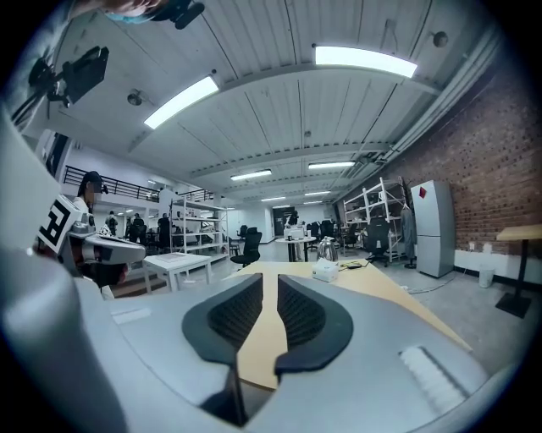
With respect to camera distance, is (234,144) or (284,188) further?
(284,188)

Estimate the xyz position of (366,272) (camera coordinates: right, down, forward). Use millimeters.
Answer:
(585, 367, 641)

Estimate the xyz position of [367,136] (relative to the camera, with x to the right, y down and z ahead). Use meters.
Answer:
(2.118, -1.702, 2.186)

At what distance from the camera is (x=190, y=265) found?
113.9cm

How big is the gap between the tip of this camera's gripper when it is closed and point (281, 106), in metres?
2.285

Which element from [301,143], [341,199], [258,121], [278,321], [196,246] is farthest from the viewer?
[341,199]

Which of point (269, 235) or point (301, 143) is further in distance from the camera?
point (269, 235)

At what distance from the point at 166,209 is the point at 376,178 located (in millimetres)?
10754

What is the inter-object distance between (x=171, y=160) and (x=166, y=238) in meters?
2.063

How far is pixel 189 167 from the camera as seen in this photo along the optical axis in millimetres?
3100

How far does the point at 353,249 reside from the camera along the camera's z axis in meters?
4.029

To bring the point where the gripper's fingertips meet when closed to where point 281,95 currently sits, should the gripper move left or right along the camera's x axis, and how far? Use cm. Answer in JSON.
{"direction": "right", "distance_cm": 15.1}

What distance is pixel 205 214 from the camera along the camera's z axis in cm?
528.6

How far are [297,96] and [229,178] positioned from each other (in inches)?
130.82

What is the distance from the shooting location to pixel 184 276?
2.434m

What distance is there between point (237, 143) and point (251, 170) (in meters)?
1.329

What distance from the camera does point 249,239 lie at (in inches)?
117.89

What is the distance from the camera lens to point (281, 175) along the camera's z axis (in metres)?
4.323

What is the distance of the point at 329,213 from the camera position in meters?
5.281

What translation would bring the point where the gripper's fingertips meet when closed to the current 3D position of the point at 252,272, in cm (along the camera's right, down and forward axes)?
(-13.2, 39.3, 79.4)

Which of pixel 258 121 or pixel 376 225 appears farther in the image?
pixel 376 225

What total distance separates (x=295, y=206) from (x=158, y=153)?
5.127 metres

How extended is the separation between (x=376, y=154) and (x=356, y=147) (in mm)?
812

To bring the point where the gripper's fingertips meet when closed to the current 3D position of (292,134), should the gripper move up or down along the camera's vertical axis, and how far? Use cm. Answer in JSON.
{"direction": "up", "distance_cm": 162.6}

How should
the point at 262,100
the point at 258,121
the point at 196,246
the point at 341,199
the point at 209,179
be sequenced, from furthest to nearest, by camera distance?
the point at 341,199, the point at 209,179, the point at 196,246, the point at 258,121, the point at 262,100

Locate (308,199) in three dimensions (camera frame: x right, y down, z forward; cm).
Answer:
(157.4, -59.9, 525.4)

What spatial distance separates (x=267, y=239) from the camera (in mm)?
5394
